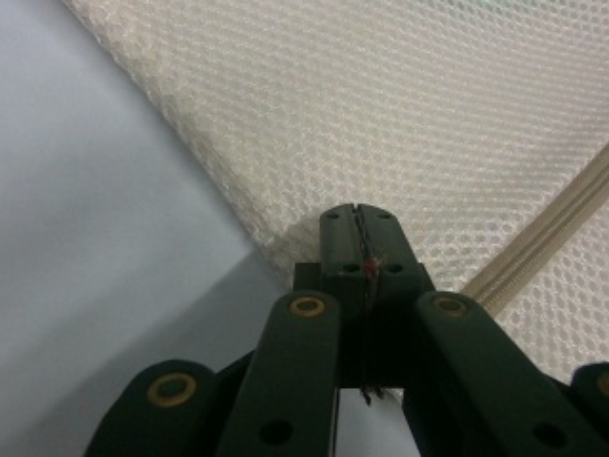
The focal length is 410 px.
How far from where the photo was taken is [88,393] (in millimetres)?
90

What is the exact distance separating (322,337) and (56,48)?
104 millimetres

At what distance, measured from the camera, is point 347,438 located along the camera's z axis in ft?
0.32

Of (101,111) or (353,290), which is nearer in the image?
(353,290)

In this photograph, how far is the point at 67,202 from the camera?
100mm

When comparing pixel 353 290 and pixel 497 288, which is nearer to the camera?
pixel 353 290

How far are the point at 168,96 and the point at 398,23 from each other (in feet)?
0.27

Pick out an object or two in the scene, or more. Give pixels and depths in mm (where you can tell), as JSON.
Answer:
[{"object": "mesh fabric", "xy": [444, 115]}, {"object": "zipper tape", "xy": [598, 172], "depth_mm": 142}]

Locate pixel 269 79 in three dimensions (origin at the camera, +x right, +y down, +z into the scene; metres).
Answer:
(-0.010, -0.043, 0.120)

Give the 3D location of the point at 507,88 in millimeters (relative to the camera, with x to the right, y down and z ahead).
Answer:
(72, -50, 144)

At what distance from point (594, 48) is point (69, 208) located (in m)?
0.19

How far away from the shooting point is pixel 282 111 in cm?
11.9

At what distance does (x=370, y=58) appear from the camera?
0.13 metres

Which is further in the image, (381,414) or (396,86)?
(396,86)

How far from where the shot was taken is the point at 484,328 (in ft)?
0.21

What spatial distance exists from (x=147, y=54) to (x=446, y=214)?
0.298 feet

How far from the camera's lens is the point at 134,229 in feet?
0.33

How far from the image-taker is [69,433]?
0.09 metres
